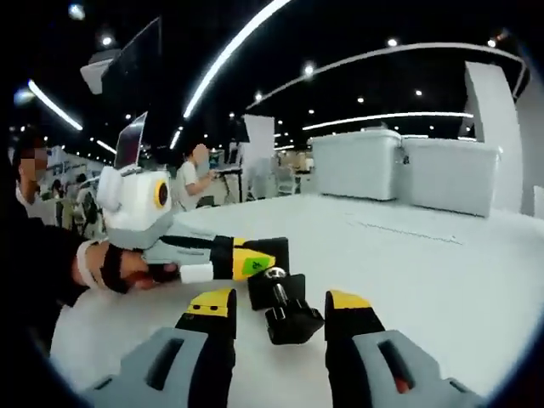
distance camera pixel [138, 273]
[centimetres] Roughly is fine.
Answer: Roughly 13 cm.
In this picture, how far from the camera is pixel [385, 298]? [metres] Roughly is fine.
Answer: That's 0.14 m.
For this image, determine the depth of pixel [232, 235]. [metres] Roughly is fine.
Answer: 0.35 m, roughly.
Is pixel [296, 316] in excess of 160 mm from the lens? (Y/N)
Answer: N
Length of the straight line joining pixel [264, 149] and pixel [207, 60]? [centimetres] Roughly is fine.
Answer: I'd say 260 cm.
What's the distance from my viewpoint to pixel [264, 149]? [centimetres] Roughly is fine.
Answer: Roughly 432 cm from the viewpoint.
